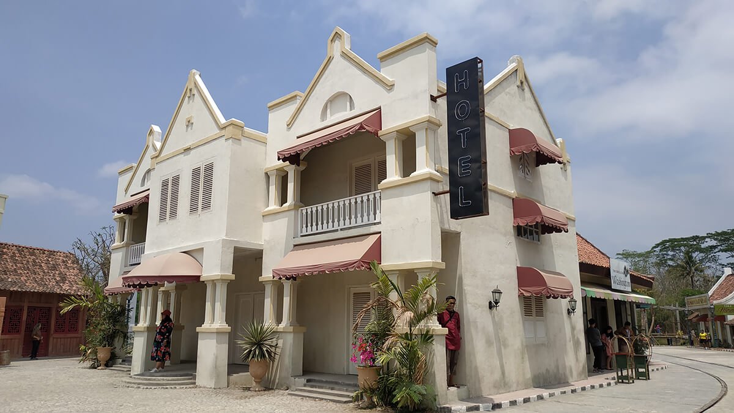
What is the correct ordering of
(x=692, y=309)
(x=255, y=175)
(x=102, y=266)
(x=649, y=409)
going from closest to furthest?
(x=649, y=409)
(x=255, y=175)
(x=102, y=266)
(x=692, y=309)

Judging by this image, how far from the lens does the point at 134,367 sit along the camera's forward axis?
55.8 feet

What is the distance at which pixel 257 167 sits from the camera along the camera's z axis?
15867 millimetres

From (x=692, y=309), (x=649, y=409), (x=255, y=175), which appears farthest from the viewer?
(x=692, y=309)

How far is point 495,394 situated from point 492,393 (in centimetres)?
9

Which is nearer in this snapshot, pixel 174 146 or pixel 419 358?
pixel 419 358

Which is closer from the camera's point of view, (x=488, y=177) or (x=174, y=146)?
(x=488, y=177)

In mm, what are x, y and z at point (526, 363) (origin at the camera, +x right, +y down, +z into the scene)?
(4010, 3941, 13859)

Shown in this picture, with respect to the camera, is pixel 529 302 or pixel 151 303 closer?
pixel 529 302

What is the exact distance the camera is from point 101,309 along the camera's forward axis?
20.4 metres

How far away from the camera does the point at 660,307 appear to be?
4300 centimetres

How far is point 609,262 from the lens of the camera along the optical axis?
20656mm

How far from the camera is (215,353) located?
14250mm

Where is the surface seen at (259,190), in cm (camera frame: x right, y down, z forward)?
(-307, -46, 1577)

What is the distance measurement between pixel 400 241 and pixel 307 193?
5357mm

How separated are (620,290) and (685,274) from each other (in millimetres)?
43902

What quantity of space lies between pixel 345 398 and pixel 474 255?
4.30 meters

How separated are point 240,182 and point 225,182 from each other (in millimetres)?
416

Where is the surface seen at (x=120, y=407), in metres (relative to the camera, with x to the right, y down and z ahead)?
(-5.08, 4.14, 11.33)

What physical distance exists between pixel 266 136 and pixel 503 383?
9.36m

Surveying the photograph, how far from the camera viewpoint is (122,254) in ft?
70.5

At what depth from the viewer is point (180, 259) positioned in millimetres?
15562

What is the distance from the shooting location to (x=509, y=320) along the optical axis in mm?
13484
